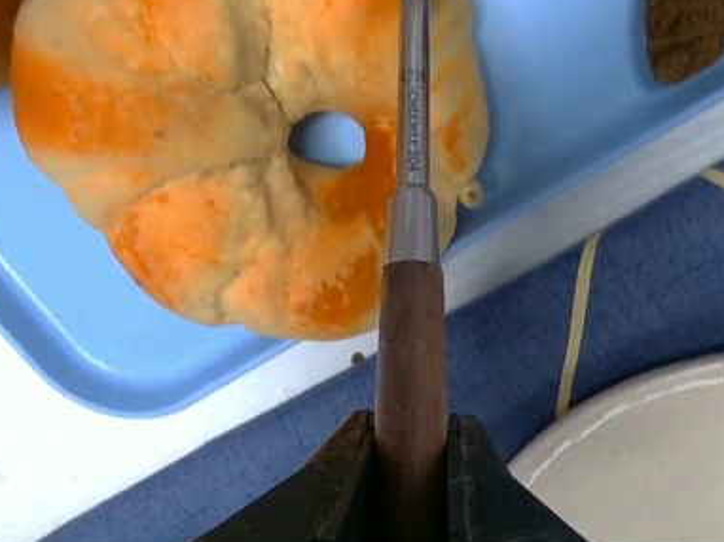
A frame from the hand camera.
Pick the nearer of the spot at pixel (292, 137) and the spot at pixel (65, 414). Pretty sure it's the spot at pixel (292, 137).
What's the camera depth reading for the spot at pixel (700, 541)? It's 8.9 inches away.
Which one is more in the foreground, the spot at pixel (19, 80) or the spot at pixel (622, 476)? the spot at pixel (19, 80)
